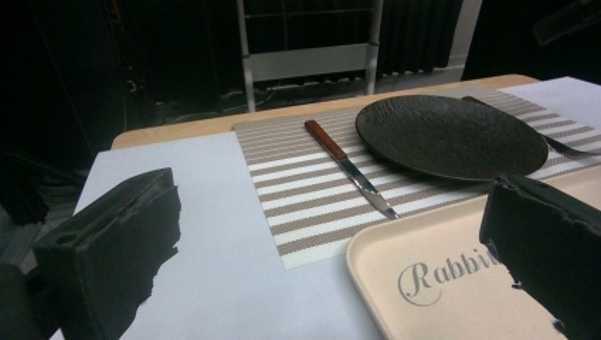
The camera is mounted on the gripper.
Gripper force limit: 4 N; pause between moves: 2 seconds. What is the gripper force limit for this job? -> The gripper force limit is 4 N.
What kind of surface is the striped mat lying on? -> It is lying on a table with a white covering and a wooden edge.
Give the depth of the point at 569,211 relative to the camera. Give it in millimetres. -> 62 mm.
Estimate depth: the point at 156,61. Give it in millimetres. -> 1723 mm.
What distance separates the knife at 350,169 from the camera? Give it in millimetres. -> 331 mm.
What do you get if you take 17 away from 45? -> Taking 17 away from 45 leaves 28.
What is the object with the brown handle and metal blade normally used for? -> It is a knife, normally used for cutting food.
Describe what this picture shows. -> Two dark gripper fingers reach over a table set with a striped placemat, a dark round plate, cutlery and a beige tray with lettering on it.
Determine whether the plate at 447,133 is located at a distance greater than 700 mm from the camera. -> Nope.
